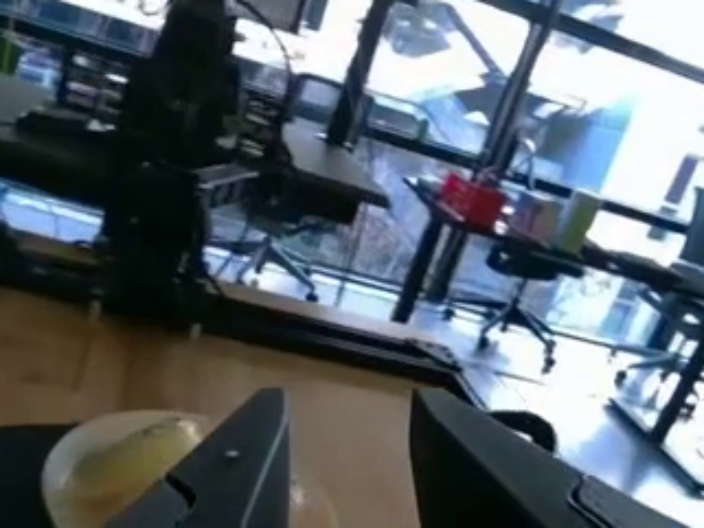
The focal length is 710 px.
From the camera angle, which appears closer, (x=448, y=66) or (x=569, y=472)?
(x=569, y=472)

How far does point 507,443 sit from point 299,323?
77.8cm

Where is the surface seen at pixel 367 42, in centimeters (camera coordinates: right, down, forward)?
(2.9, -46.2, 150.9)

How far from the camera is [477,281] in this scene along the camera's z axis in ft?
13.139

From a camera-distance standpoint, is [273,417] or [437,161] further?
[437,161]

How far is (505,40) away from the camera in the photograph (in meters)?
3.782

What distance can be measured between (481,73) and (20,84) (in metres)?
2.789

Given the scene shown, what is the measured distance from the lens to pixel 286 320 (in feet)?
2.791

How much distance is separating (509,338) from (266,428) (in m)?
4.164

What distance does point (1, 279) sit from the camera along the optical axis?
2.352ft

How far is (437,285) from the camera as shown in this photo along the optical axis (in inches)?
154.17

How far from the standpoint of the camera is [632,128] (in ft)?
13.394

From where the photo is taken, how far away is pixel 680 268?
3049 mm

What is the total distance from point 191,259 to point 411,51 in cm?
317.4

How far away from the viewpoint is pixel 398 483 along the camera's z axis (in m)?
0.618

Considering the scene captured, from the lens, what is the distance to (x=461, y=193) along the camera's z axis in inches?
108.37

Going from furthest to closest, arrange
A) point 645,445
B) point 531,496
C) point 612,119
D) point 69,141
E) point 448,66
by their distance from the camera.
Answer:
point 612,119, point 448,66, point 645,445, point 69,141, point 531,496

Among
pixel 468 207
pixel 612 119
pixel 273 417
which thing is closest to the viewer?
pixel 273 417

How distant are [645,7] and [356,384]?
3760 millimetres

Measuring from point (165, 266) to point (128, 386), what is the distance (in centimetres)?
18.0

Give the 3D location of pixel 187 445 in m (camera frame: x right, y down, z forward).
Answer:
(-0.104, 0.114, 0.435)

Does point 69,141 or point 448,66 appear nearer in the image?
point 69,141

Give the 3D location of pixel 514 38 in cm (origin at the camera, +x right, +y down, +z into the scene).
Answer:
(82.9, -116.3, 378.6)
